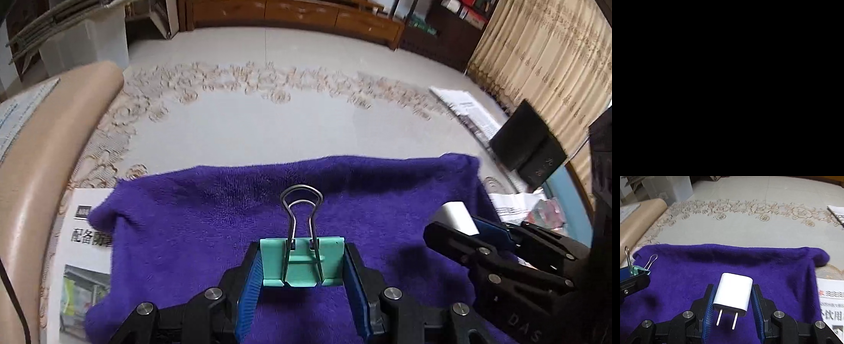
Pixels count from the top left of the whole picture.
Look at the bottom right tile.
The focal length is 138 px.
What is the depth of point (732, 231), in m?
0.302
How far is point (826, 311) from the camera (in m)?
0.157
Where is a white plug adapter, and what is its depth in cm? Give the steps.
Position in the image: (732, 294)
Edge pixels: (714, 297), (748, 305)
Size in pixels = √((748 - 714)² + (305 - 297)²) = 35 px
Physical size ≈ 2.6 cm
Depth = focal length × physical size / size in pixels = 138 × 2.6 / 35 = 10.3 cm
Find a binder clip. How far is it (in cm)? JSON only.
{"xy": [637, 267], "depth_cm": 14.3}
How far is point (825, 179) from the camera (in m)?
1.364
